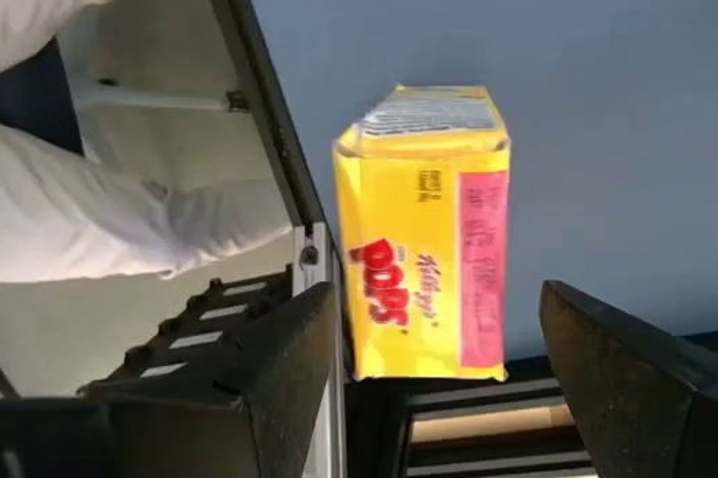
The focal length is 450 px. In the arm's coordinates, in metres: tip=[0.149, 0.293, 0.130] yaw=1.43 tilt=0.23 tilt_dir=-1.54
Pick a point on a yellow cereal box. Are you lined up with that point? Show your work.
Yellow cereal box: at (423, 232)
Going straight down, the gripper lands at: (449, 299)
Gap right in the picture ≈ -0.006 m
Gap up in the picture ≈ 0.017 m
Picture right, in the arm's axes = (cos(yaw), sin(yaw)) = (cos(1.43), sin(1.43)) = (0.140, 0.990)
Picture up, in the arm's axes = (-sin(yaw), cos(yaw)) = (-0.990, 0.140)
Move = gap right · picture right + gap up · picture up = -0.006 · (0.140, 0.990) + 0.017 · (-0.990, 0.140) = (-0.018, -0.004) m
New position = tip + move = (0.149, 0.293) + (-0.018, -0.004) = (0.131, 0.289) m
Distance to move = √((-0.018)² + (-0.004)²) = 0.018 m
Lined up (within 0.02 m)? 0.018 < 0.02, so yes
